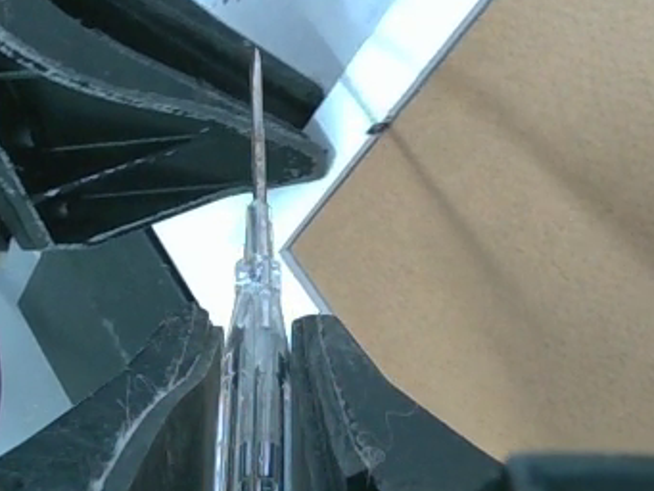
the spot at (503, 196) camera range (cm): 20.7
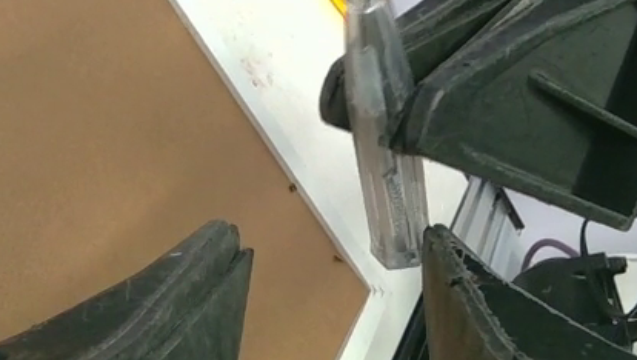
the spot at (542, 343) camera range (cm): 7.9
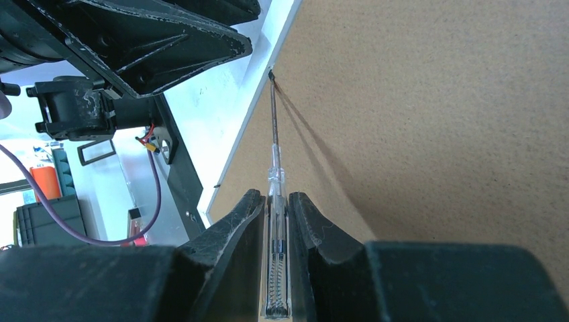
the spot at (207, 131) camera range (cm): 33.5
